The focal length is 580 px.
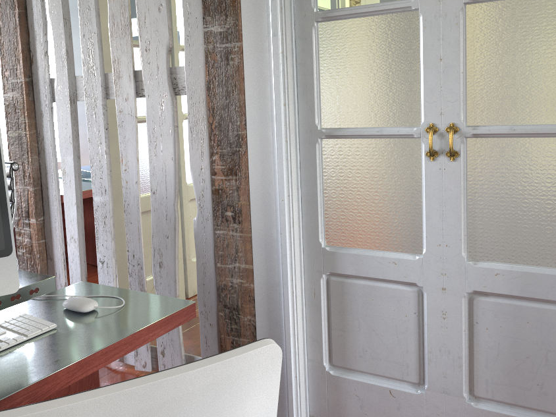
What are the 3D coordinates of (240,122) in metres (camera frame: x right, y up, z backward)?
(-0.14, 0.33, -2.19)

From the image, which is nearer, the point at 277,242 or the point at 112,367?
the point at 277,242

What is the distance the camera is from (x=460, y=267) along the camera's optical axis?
6.29 ft

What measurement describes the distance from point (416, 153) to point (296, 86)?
0.50 m

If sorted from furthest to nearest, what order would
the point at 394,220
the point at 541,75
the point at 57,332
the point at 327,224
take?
1. the point at 327,224
2. the point at 394,220
3. the point at 541,75
4. the point at 57,332

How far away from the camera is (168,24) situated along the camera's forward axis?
2.33 metres

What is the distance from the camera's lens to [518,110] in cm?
175

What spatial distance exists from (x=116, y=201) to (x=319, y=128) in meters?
1.43

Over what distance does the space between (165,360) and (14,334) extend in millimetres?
1417

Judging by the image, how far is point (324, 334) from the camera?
223cm

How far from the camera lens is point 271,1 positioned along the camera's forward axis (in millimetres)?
2007

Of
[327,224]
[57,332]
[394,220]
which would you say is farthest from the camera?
[327,224]

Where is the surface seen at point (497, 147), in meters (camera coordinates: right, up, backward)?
(0.67, 0.19, -1.81)

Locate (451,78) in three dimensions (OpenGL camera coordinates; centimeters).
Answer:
(54, 41, -182)

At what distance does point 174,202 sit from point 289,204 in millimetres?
599

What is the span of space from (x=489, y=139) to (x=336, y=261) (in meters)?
0.69

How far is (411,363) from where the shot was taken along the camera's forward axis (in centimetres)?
208

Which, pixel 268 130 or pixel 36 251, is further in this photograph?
pixel 36 251

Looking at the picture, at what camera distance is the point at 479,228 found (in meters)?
1.88

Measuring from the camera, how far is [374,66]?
6.40 feet

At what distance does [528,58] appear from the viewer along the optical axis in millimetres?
1713

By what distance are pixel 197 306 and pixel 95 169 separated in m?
1.28
